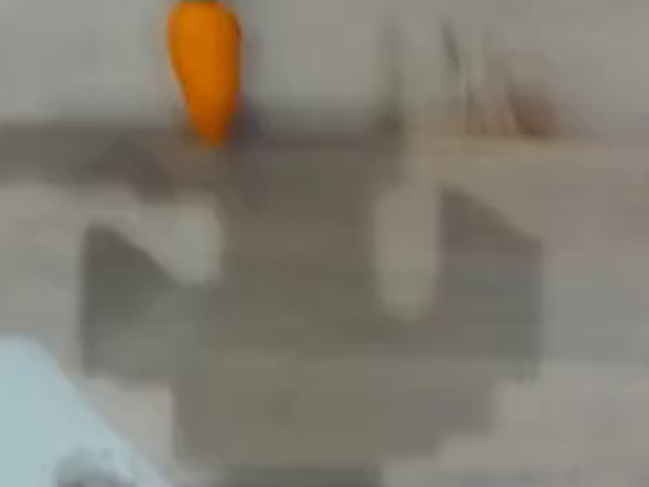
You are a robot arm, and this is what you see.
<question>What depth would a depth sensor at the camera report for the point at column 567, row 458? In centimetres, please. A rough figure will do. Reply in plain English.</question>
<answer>The point at column 567, row 458 sits 43 centimetres from the camera.</answer>
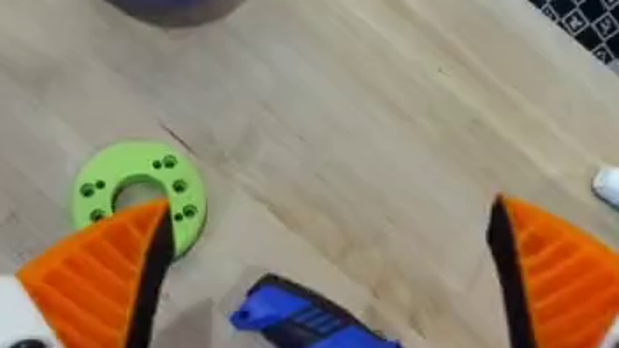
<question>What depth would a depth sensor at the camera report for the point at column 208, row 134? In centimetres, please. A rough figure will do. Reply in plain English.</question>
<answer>The point at column 208, row 134 sits 49 centimetres from the camera.</answer>
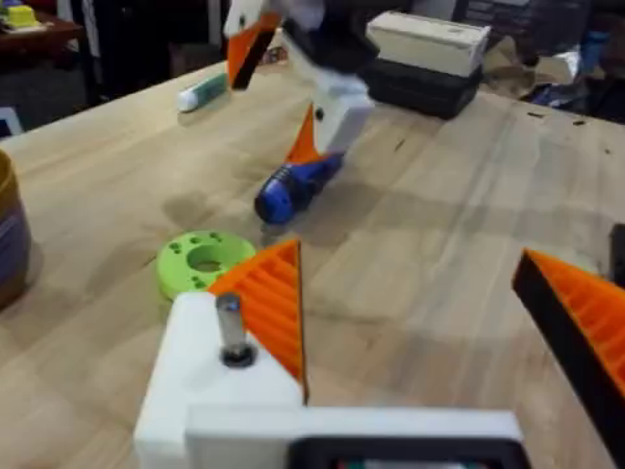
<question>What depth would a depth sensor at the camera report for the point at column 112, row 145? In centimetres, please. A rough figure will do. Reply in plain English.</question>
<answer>The point at column 112, row 145 sits 61 centimetres from the camera.</answer>
